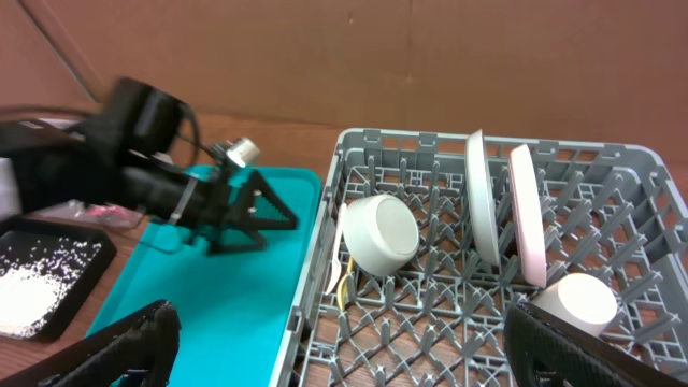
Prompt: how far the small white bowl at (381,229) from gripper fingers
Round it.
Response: 36 cm.

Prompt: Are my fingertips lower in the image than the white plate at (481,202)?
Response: Yes.

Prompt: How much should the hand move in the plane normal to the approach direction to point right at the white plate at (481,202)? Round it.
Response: Right by 16 cm; down by 10 cm.

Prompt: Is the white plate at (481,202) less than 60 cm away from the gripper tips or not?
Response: Yes.

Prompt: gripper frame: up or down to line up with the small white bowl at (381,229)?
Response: Down.

